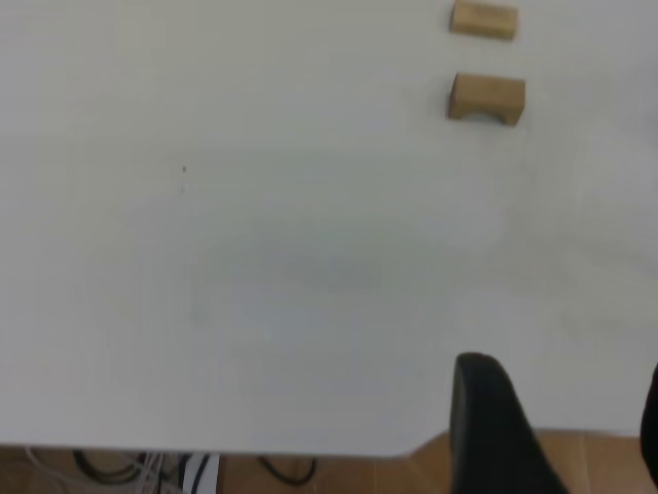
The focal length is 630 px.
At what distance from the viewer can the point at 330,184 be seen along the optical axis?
550mm

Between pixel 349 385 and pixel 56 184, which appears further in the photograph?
pixel 56 184

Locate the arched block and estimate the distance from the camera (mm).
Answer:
(486, 97), 550 mm

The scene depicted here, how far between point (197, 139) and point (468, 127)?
0.245 m

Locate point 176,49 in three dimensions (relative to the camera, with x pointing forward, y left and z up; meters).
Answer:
(0.610, 0.153, 0.197)

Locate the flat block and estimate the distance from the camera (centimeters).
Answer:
(484,20), 60.6 centimeters

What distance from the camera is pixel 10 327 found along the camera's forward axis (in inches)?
19.50

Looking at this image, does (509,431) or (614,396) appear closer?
(509,431)

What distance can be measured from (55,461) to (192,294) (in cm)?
98.2

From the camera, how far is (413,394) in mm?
475

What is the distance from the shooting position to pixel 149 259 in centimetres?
52.0

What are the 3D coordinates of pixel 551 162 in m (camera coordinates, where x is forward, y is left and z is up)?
(0.559, -0.190, 0.082)

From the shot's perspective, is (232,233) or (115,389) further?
(232,233)

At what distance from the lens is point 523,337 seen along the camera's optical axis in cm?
49.3

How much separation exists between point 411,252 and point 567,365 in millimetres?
148

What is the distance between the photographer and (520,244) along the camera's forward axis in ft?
1.726

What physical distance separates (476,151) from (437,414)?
236 mm

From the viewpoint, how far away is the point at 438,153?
1.847ft

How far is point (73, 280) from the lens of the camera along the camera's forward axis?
1.681ft
